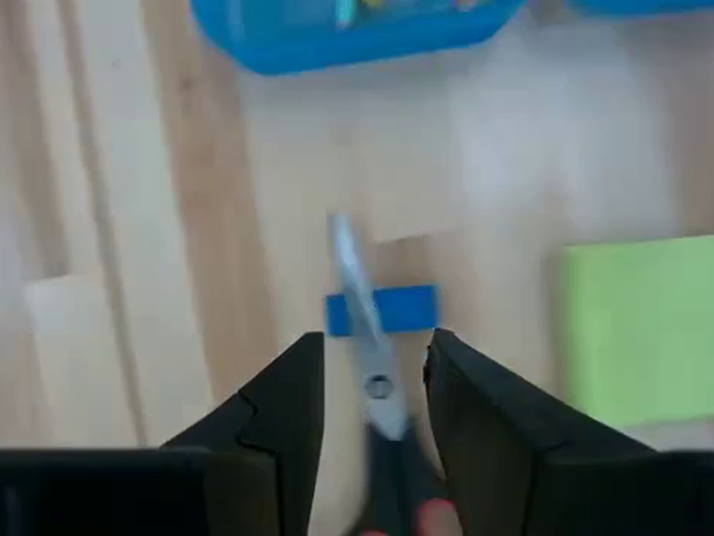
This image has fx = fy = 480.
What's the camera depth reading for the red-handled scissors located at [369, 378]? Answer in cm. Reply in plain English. The depth is 21.6 centimetres.
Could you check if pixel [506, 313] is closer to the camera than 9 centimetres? no
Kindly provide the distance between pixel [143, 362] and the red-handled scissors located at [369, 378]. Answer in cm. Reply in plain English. ~11.1 centimetres
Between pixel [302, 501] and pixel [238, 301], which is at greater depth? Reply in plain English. Pixel [238, 301].
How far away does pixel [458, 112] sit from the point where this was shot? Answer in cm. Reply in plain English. About 21.9 centimetres.
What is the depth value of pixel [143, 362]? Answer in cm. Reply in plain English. The camera is 23.0 centimetres from pixel [143, 362].
